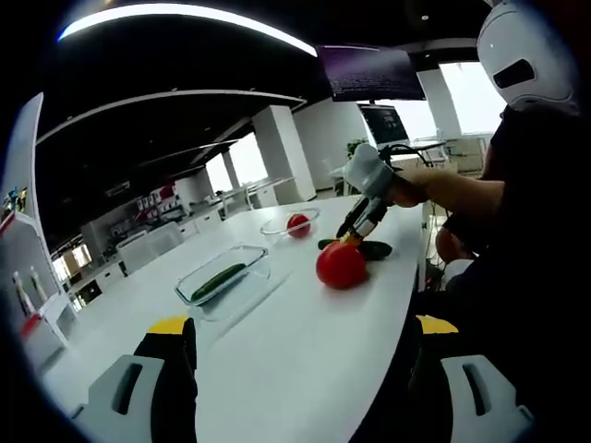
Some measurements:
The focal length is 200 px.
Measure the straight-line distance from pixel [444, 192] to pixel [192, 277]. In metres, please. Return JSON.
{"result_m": 0.524}
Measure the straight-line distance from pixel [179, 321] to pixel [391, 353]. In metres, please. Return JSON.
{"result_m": 0.195}
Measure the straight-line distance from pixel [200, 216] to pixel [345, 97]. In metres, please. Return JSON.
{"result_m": 2.334}
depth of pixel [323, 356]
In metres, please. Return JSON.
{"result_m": 0.182}
